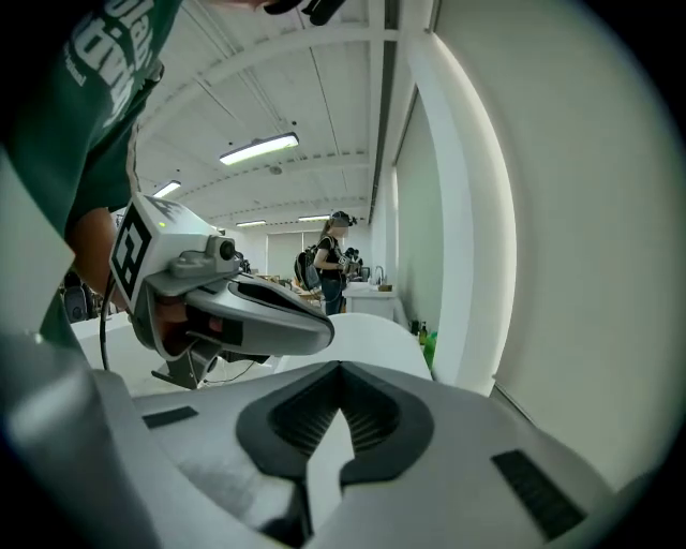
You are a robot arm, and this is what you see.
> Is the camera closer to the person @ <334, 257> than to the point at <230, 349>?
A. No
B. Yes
A
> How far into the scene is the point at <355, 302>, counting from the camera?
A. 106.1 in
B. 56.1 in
B
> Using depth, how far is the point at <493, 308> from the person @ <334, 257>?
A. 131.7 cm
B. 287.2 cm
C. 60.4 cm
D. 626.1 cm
A
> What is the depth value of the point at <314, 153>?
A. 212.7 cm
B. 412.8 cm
A
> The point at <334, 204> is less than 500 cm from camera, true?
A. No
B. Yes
B
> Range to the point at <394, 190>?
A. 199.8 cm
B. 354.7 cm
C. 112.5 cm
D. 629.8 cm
A
